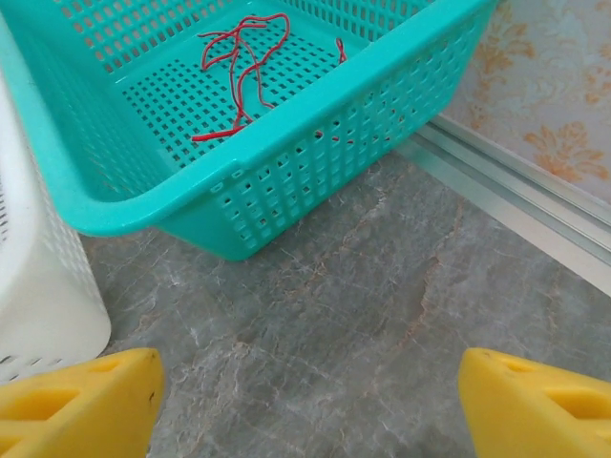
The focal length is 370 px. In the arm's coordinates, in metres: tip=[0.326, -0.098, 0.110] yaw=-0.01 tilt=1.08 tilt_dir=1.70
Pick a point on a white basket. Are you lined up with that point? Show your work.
White basket: at (53, 317)
Where the gripper would land if lowered vertically: (364, 419)
Offset right in the image ≈ -0.128 m
Offset up in the image ≈ 0.038 m
Image right, in the arm's axes = (cos(yaw), sin(yaw)) = (cos(-0.01), sin(-0.01)) = (1.000, -0.010)
Image up, in the arm's axes = (-sin(yaw), cos(yaw)) = (0.010, 1.000)
Move = offset right × image right + offset up × image up = -0.128 × (1.000, -0.010) + 0.038 × (0.010, 1.000) = (-0.128, 0.039) m
Target = tip + move = (0.326, -0.098) + (-0.128, 0.039) = (0.198, -0.059) m
Length of the move = √((-0.128)² + 0.039²) = 0.134 m
Lined up (within 0.02 m)? 0.134 ≥ 0.02, so no
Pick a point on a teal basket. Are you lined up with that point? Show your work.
Teal basket: at (113, 94)
Where the gripper would land if lowered vertically: (364, 419)
Offset right in the image ≈ -0.226 m
Offset up in the image ≈ 0.299 m
Image right, in the arm's axes = (cos(yaw), sin(yaw)) = (cos(-0.01), sin(-0.01)) = (1.000, -0.010)
Image up, in the arm's axes = (-sin(yaw), cos(yaw)) = (0.010, 1.000)
Move = offset right × image right + offset up × image up = -0.226 × (1.000, -0.010) + 0.299 × (0.010, 1.000) = (-0.223, 0.301) m
Target = tip + move = (0.326, -0.098) + (-0.223, 0.301) = (0.103, 0.203) m
Length of the move = √((-0.223)² + 0.301²) = 0.375 m
Lined up (within 0.02 m)? 0.375 ≥ 0.02, so no
